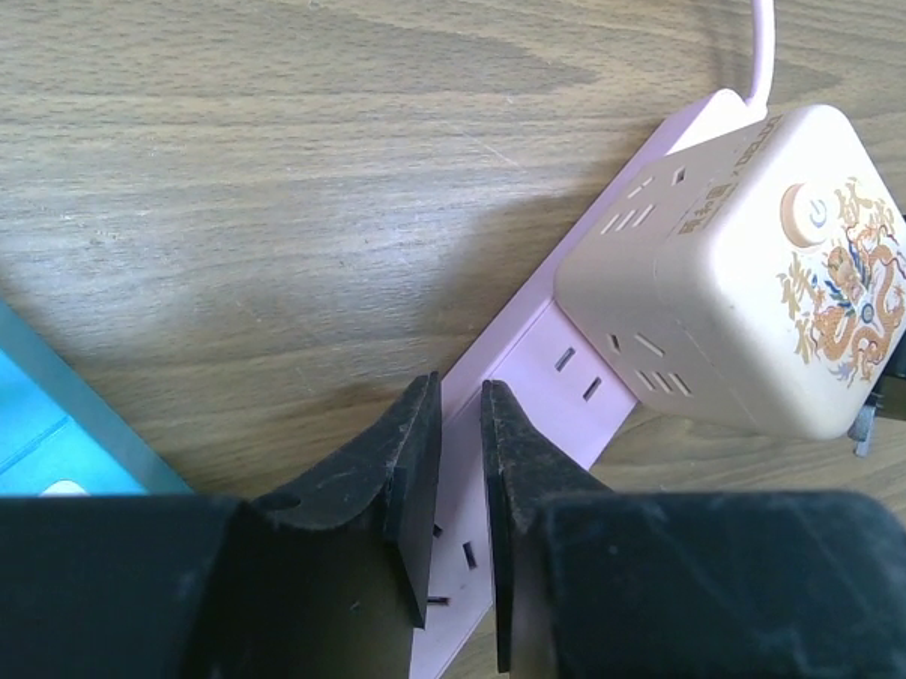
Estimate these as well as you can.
To line up with the blue power strip, the gripper should sidestep left.
Along the image's vertical axis, the cream cube socket is displaced from the blue power strip in this direction: up.
The side of the image the cream cube socket must move toward to reach the blue power strip is the left.
